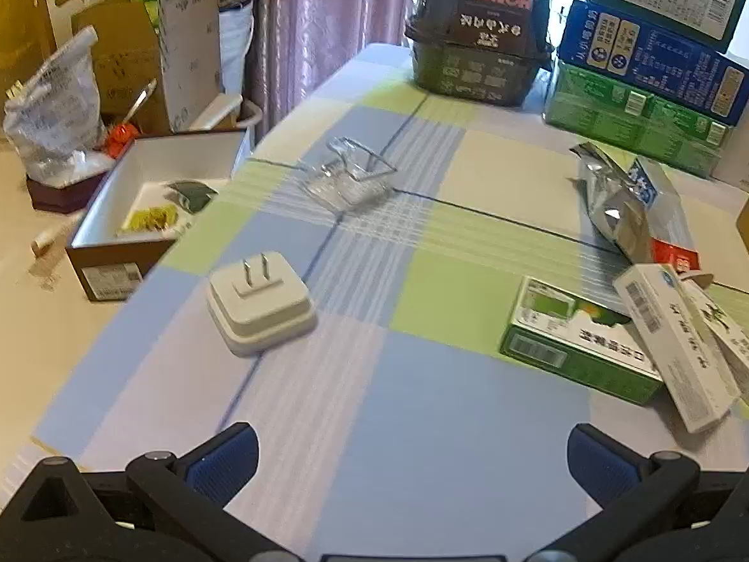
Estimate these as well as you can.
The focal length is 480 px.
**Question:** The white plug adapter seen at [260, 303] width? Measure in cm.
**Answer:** 6.3 centimetres

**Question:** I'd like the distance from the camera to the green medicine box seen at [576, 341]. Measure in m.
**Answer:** 0.293 metres

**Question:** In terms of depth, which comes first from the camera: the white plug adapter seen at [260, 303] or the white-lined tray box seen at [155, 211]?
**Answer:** the white plug adapter

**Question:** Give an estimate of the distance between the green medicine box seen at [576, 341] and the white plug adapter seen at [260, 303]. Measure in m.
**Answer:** 0.199 metres

